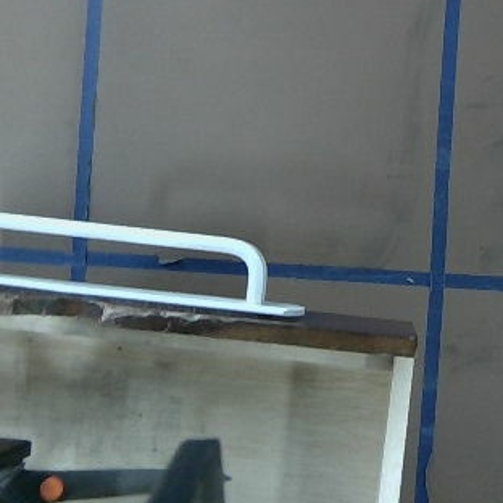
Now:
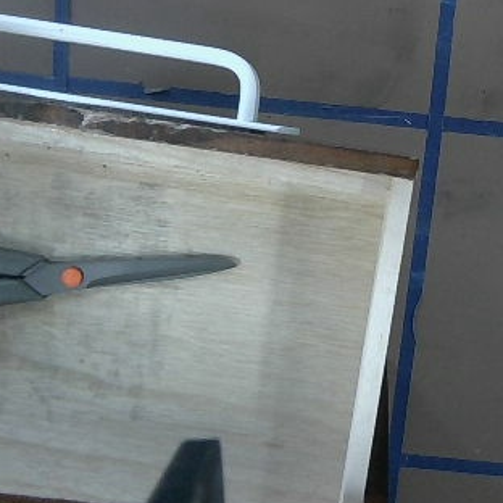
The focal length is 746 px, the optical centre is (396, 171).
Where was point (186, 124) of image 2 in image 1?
[198, 315]
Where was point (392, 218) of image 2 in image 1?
[396, 393]
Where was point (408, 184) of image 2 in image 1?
[409, 360]
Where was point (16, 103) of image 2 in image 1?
[41, 300]
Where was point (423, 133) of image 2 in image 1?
[425, 290]
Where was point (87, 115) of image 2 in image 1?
[106, 309]
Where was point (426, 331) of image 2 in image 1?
[438, 489]
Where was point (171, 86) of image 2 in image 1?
[185, 257]
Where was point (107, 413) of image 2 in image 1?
out of view
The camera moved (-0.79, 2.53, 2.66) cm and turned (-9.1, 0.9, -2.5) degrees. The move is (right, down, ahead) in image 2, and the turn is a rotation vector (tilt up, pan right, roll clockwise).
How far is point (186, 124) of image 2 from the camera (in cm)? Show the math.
Same point in image 1: (198, 315)
Lens distortion: small
Without the rotation = (198, 315) rotated by (9.1, -0.9, 2.5) degrees = (185, 186)
Parallax in y = 186 - 124 = 62 px
Pixels from centre = 186 - 171 = 15 px
Depth = (focal length * move down - pixels from centre * move ahead) / parallax = (746 * 2.53 - 15 * 2.66) / 62 = (1887.38 - 39.9) / 62 = 1847.48 / 62 = 29.8 cm
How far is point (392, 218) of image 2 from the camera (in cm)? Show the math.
Same point in image 1: (396, 393)
Lens distortion: small
Without the rotation = (396, 393) rotated by (9.1, -0.9, 2.5) degrees = (378, 268)
Parallax in y = 268 - 218 = 50 px
Pixels from centre = 268 - 171 = 97 px
Depth = (focal length * move down - pixels from centre * move ahead) / parallax = (746 * 2.53 - 97 * 2.66) / 50 = (1887.38 - 258.02) / 50 = 1629.36 / 50 = 32.6 cm
